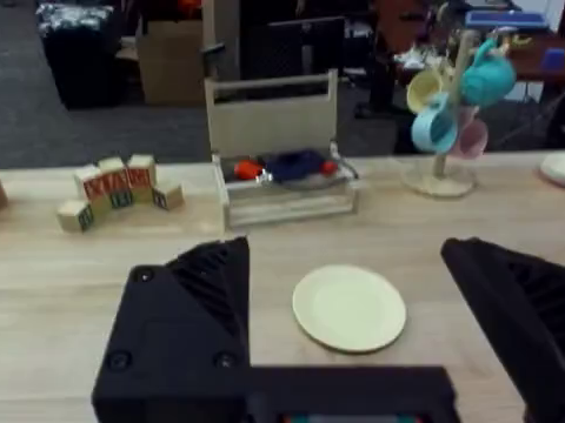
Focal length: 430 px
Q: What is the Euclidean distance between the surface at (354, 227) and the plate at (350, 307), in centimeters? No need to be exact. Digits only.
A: 14
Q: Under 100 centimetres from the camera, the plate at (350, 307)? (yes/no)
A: yes
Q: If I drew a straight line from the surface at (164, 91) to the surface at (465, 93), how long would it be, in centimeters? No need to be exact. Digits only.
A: 287
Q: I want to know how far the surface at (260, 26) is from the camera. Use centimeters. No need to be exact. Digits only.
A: 304
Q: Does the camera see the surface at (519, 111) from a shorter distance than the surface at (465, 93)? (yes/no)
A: no
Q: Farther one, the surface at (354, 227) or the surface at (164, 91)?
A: surface at (164, 91)
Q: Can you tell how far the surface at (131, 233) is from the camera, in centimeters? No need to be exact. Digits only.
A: 55
